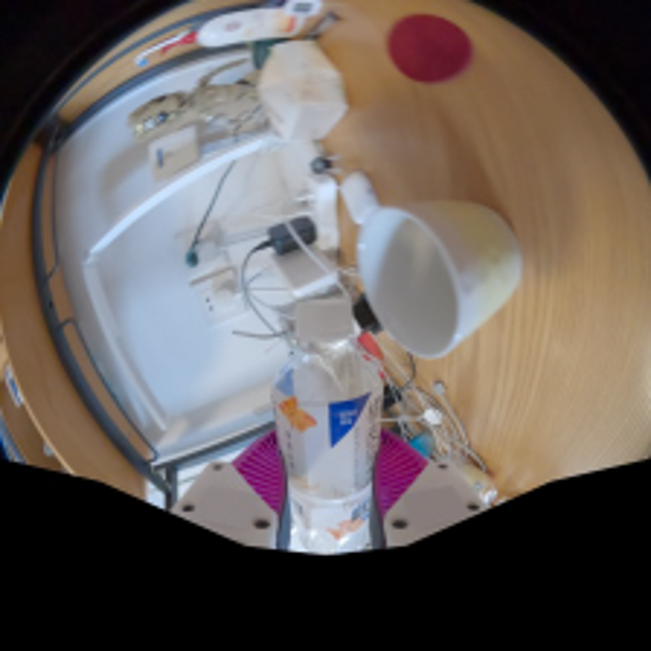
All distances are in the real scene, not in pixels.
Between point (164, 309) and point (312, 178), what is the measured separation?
333 millimetres

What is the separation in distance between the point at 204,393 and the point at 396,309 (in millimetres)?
443

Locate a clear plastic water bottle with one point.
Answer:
(326,437)

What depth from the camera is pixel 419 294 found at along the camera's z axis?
170 millimetres

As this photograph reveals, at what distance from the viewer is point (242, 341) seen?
0.463m

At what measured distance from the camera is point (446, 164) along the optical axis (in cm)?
15.4

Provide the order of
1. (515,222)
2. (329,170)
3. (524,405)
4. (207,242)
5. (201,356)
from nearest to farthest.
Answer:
(515,222), (524,405), (329,170), (207,242), (201,356)

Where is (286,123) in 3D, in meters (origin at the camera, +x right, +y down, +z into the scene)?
(-0.048, -0.236, 0.225)

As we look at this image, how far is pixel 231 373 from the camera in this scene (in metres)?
0.472

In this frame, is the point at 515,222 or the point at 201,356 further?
the point at 201,356

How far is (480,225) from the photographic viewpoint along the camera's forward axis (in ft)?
0.384

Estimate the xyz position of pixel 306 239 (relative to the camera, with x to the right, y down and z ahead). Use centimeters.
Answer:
(-2.9, -12.0, 34.8)

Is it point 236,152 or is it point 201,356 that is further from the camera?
point 201,356

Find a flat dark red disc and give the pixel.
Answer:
(431, 45)

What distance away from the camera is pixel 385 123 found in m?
0.180

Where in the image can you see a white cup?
(443,268)

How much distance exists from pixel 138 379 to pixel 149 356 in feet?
0.372

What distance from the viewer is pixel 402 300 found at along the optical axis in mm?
171

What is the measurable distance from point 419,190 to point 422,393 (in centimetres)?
26.8

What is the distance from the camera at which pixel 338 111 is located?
0.213 m
